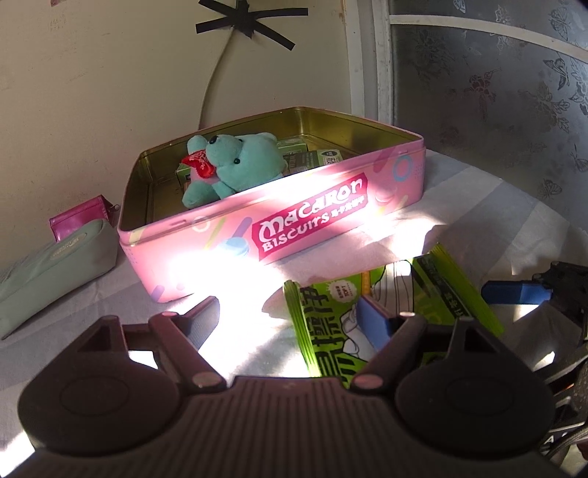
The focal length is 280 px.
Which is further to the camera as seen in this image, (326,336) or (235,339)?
(235,339)

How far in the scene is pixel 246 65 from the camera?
1.366 feet

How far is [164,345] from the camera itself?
0.247 feet

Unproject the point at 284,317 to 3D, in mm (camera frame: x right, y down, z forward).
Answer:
(-1, 55, 185)

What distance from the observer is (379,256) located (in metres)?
0.22

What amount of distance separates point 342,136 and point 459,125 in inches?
10.52

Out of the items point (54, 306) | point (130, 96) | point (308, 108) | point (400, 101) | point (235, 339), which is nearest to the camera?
point (235, 339)

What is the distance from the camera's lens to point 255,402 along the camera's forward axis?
5.2 centimetres

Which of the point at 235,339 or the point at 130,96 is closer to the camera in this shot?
the point at 235,339

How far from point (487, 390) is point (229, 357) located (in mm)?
151

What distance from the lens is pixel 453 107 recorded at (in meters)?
0.42

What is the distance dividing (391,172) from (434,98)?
14.67 inches

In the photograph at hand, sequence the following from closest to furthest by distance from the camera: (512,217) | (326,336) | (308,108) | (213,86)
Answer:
(326,336) → (512,217) → (213,86) → (308,108)

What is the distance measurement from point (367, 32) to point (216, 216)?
55.6 cm

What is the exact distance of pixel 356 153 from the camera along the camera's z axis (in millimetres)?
381

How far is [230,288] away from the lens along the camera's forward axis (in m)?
0.21

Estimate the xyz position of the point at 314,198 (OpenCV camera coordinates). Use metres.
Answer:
(0.022, -0.030, 0.213)

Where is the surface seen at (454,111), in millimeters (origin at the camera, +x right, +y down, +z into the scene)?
(332, -249, 427)

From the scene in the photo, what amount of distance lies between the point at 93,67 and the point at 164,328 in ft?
1.40

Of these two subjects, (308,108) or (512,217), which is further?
(308,108)

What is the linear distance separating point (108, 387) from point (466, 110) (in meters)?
0.59

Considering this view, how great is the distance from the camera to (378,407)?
0.05 meters

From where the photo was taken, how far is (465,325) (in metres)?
0.08
